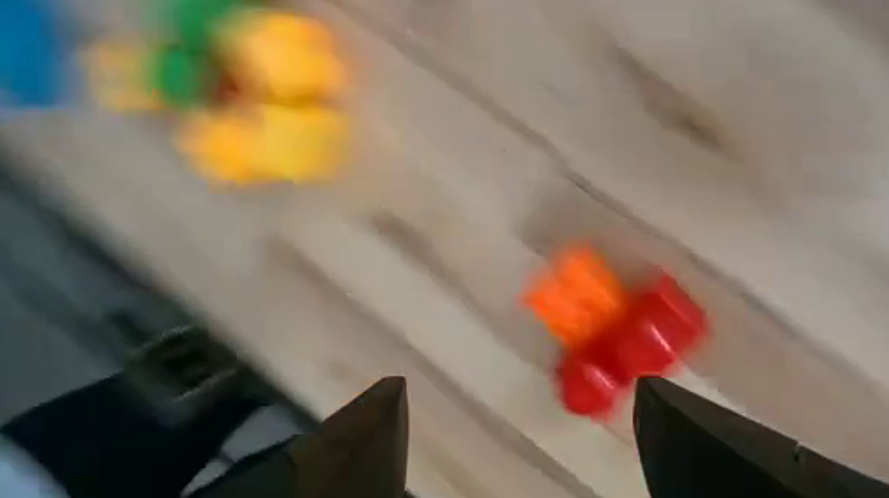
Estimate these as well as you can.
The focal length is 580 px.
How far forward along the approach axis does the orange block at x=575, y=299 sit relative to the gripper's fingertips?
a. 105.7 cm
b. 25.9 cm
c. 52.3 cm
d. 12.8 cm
d
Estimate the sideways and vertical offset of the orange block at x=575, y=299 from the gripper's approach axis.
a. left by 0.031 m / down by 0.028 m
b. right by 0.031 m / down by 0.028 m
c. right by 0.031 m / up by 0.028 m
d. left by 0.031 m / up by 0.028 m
b
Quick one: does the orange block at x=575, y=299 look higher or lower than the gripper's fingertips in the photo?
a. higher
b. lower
a
